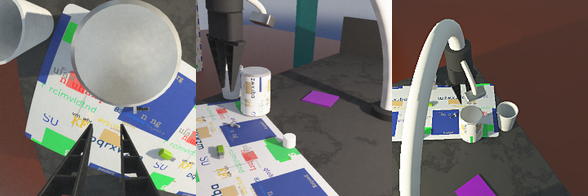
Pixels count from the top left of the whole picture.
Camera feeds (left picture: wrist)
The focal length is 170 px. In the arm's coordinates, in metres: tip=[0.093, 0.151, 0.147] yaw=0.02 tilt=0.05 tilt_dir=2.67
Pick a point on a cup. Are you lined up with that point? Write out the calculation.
Cup: pixel (7, 29)
Going straight down, the gripper lands at: (111, 96)
Error right in the picture ≈ -0.124 m
Error up in the picture ≈ 0.102 m
Picture right, in the arm's axes = (cos(yaw), sin(yaw)) = (cos(0.02), sin(0.02)) = (1.000, 0.020)
Picture up, in the arm's axes = (-sin(yaw), cos(yaw)) = (-0.020, 1.000)
Move = error right * picture right + error up * picture up = -0.124 * (1.000, 0.020) + 0.102 * (-0.020, 1.000) = (-0.126, 0.100) m
Goal = tip + move = (0.093, 0.151) + (-0.126, 0.100) = (-0.033, 0.251) m
Distance to move = sqrt((-0.126)^2 + 0.100^2) = 0.161 m
Lined up (within 0.02 m)? 0.161 >= 0.02, so no
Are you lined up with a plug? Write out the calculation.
Plug: pixel (166, 155)
Going straight down, the gripper lands at: (111, 96)
Error right in the picture ≈ 0.090 m
Error up in the picture ≈ -0.101 m
Picture right, in the arm's axes = (cos(yaw), sin(yaw)) = (cos(0.02), sin(0.02)) = (1.000, 0.020)
Picture up, in the arm's axes = (-sin(yaw), cos(yaw)) = (-0.020, 1.000)
Move = error right * picture right + error up * picture up = 0.090 * (1.000, 0.020) + (-0.101) * (-0.020, 1.000) = (0.092, -0.099) m
Goal = tip + move = (0.093, 0.151) + (0.092, -0.099) = (0.185, 0.052) m
Distance to move = sqrt(0.092^2 + (-0.099)^2) = 0.135 m
Lined up (within 0.02 m)? 0.135 >= 0.02, so no
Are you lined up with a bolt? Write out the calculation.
Bolt: pixel (140, 109)
Going straight down, the gripper lands at: (111, 96)
Error right in the picture ≈ 0.039 m
Error up in the picture ≈ -0.017 m
Picture right, in the arm's axes = (cos(yaw), sin(yaw)) = (cos(0.02), sin(0.02)) = (1.000, 0.020)
Picture up, in the arm's axes = (-sin(yaw), cos(yaw)) = (-0.020, 1.000)
Move = error right * picture right + error up * picture up = 0.039 * (1.000, 0.020) + (-0.017) * (-0.020, 1.000) = (0.039, -0.016) m
Goal = tip + move = (0.093, 0.151) + (0.039, -0.016) = (0.132, 0.135) m
Distance to move = sqrt(0.039^2 + (-0.016)^2) = 0.042 m
Lined up (within 0.02 m)? 0.042 >= 0.02, so no
